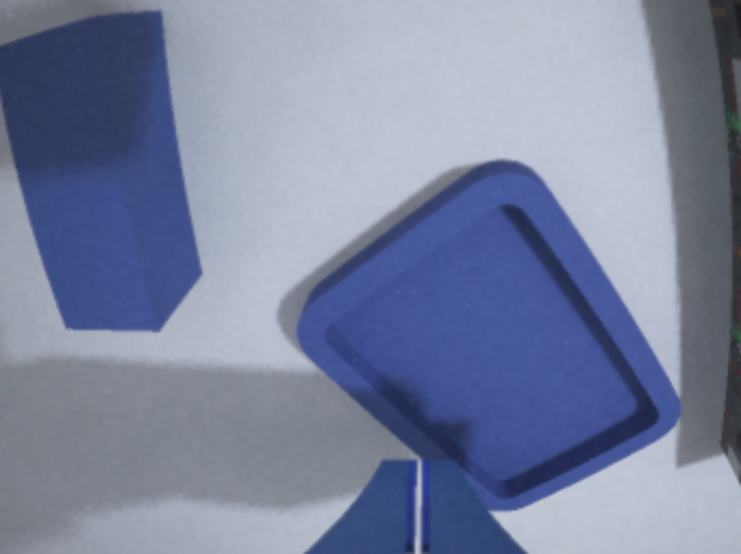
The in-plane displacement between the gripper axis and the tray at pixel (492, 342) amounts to two centimetres to the right and two centimetres up.
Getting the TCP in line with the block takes seven centimetres to the left and seven centimetres up.
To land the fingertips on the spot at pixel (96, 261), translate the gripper seven centimetres to the left, five centimetres up and one centimetre forward.
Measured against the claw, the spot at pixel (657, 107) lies right.
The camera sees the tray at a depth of fourteen centimetres.
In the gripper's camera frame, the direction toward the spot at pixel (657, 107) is up.
